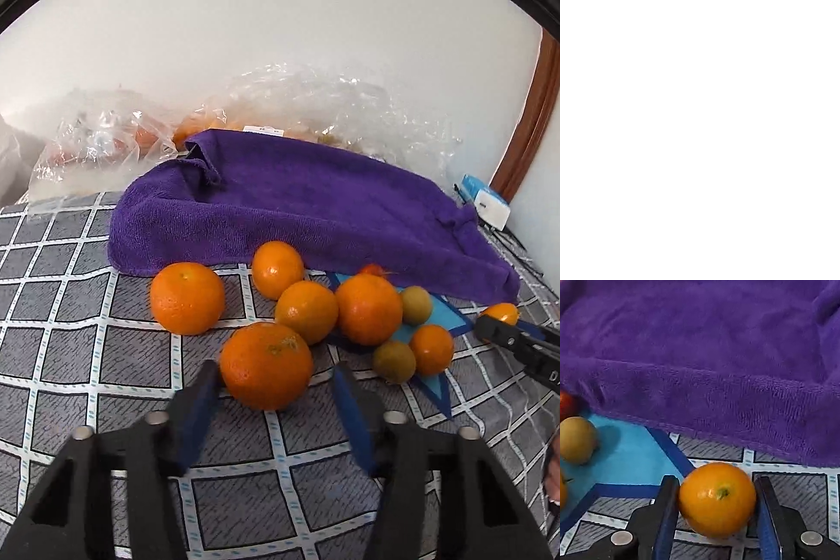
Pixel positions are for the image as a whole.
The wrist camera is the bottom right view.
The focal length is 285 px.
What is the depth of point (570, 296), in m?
0.301
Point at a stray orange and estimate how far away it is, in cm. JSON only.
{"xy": [718, 499], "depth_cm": 10.0}
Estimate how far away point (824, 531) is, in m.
0.112
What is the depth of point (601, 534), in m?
0.122
